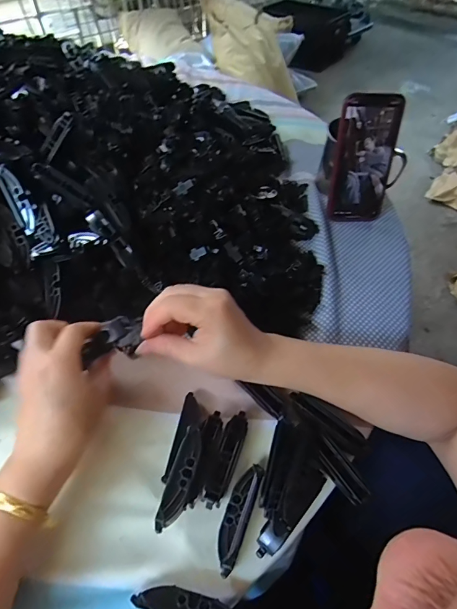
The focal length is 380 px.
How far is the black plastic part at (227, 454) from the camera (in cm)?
32.7
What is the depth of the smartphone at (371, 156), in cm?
49.7
